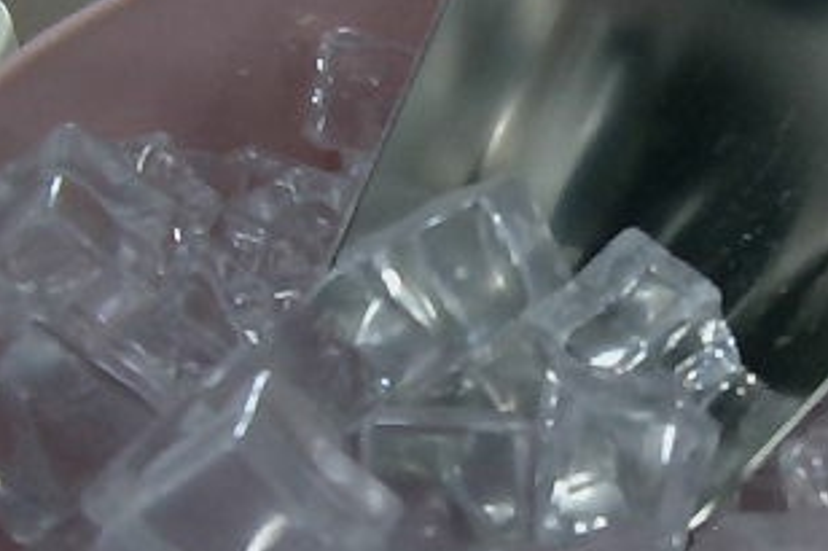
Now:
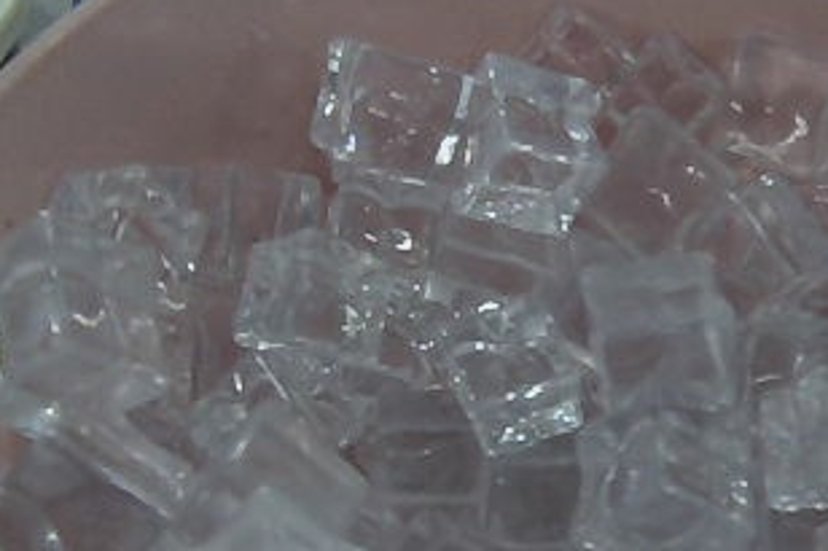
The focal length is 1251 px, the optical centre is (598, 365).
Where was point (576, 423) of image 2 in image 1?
moved
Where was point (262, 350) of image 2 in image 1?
moved
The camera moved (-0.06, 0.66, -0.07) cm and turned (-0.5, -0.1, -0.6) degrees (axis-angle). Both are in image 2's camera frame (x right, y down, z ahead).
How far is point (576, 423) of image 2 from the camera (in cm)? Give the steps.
Match in image 1: it moved, so can't triangulate
Depth ≈ 19.1 cm
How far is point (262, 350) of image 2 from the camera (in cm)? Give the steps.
Match in image 1: it moved, so can't triangulate
Depth ≈ 19.1 cm
